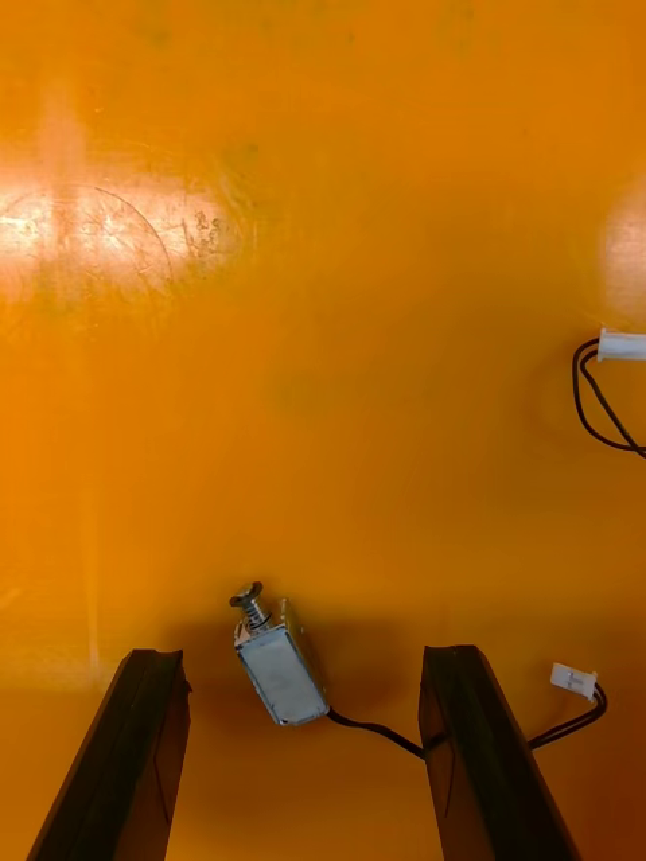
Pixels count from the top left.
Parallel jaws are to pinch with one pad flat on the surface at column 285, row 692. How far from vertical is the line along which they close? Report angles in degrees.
2

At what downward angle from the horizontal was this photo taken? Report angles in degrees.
75

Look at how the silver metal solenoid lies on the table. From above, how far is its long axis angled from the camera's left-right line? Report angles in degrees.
67

